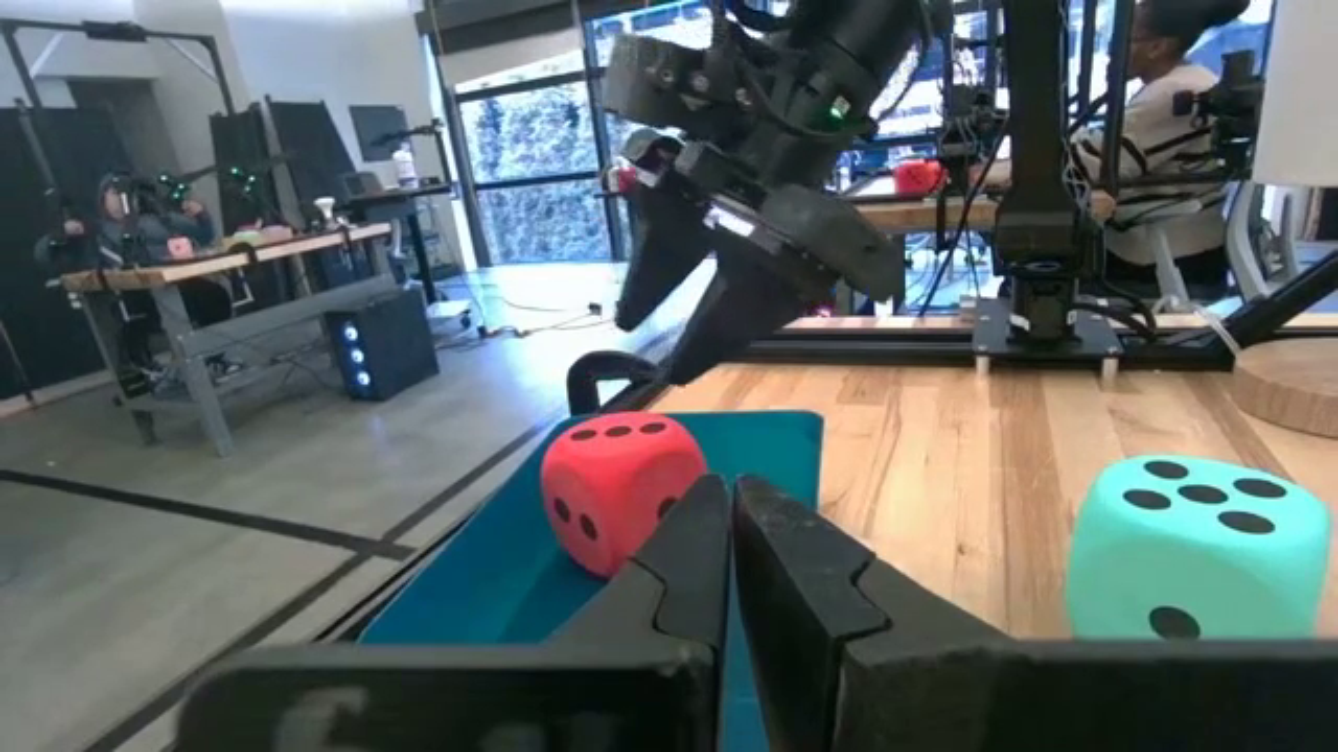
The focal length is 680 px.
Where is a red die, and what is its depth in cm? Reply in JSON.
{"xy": [624, 462], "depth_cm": 39.0}
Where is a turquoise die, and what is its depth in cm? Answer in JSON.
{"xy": [1201, 533], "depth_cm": 26.2}
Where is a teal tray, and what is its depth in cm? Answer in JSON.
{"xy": [498, 592], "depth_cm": 39.1}
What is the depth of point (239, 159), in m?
3.490
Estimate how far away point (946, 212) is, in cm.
173.7
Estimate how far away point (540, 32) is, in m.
4.820
